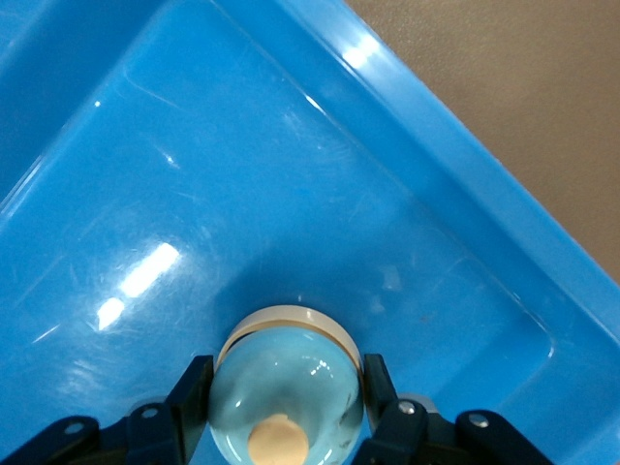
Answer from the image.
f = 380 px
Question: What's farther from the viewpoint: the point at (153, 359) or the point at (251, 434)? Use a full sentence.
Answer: Of the point at (153, 359) and the point at (251, 434), the camera is farther from the point at (153, 359).

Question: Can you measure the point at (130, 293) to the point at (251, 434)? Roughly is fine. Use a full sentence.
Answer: Going straight from the point at (130, 293) to the point at (251, 434) covers 3 inches.

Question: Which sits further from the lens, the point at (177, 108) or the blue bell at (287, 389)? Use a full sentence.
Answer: Comparing the blue bell at (287, 389) with the point at (177, 108), the object at greater depth is the point at (177, 108).

